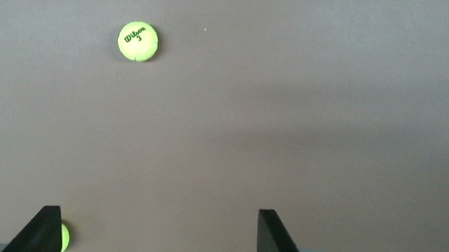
Input: The ball at x=137, y=41 is the target. How far do I shift sideways and vertically to align, in meters? Answer in a sentence.
Output: Move 0.064 m left and 0.128 m up to align with the ball at x=137, y=41.
Input: What is the remaining forward travel for the fingers to reach the ball at x=137, y=41, in meters? Tell me briefly.
Output: Still 0.414 m.
